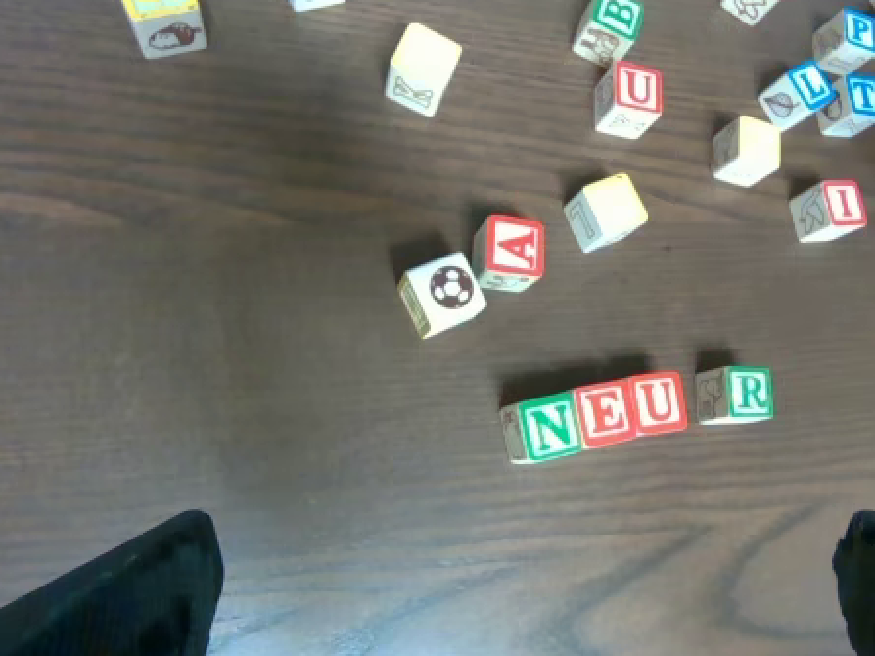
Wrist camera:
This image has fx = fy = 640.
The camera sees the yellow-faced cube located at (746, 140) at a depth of 38.4 centimetres.
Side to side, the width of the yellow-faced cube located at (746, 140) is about 4.0 centimetres.
